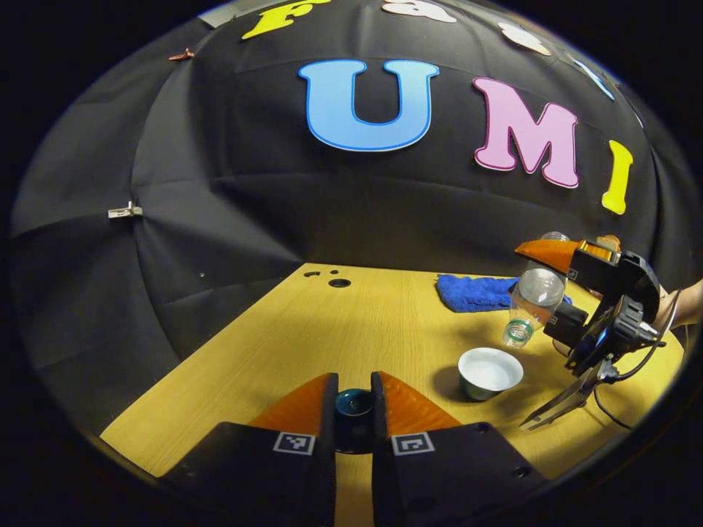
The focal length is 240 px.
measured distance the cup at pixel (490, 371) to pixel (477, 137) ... 54.2 cm
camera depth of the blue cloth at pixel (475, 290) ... 48.0 cm
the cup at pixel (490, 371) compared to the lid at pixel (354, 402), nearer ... the lid
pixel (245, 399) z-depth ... 21.0 cm
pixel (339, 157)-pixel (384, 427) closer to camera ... pixel (384, 427)
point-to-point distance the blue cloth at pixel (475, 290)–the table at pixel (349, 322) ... 30.3 cm
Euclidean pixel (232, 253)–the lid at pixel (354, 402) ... 62.8 cm
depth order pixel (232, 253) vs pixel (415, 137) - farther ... pixel (232, 253)
